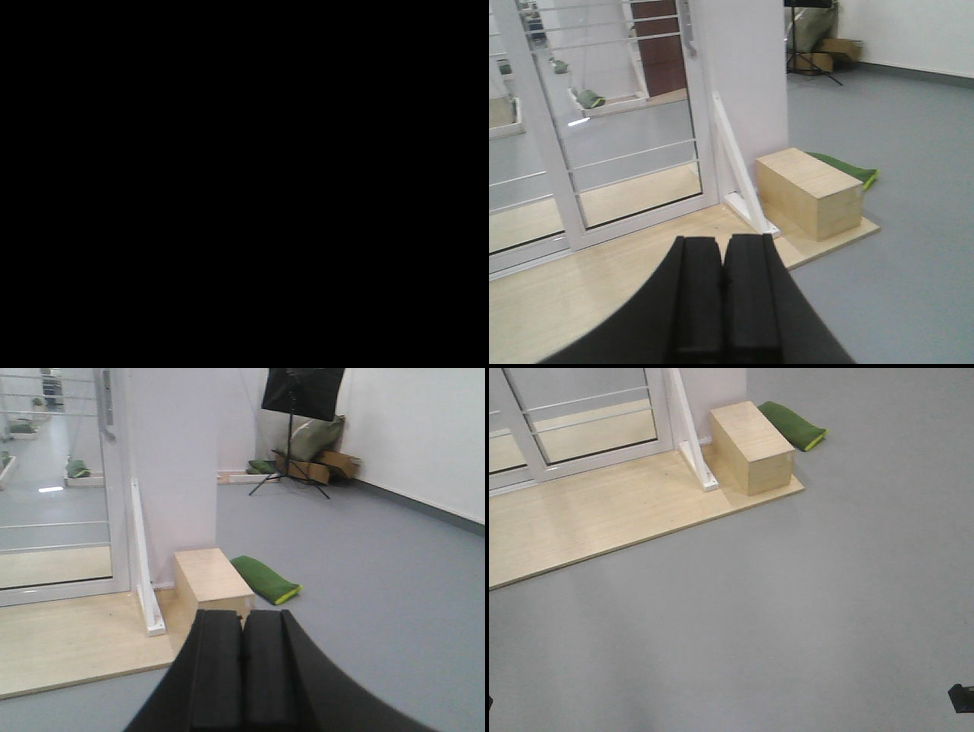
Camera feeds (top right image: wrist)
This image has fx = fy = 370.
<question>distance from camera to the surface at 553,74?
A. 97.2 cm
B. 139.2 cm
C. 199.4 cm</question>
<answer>B. 139.2 cm</answer>
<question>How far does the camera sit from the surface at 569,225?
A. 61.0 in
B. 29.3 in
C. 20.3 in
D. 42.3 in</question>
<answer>A. 61.0 in</answer>
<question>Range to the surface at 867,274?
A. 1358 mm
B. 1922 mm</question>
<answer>A. 1358 mm</answer>
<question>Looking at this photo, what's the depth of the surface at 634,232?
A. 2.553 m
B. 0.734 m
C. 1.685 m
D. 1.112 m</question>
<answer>C. 1.685 m</answer>
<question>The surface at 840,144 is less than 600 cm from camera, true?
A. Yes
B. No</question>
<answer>A. Yes</answer>
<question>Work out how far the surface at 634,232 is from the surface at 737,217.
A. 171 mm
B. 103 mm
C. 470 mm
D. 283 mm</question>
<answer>C. 470 mm</answer>
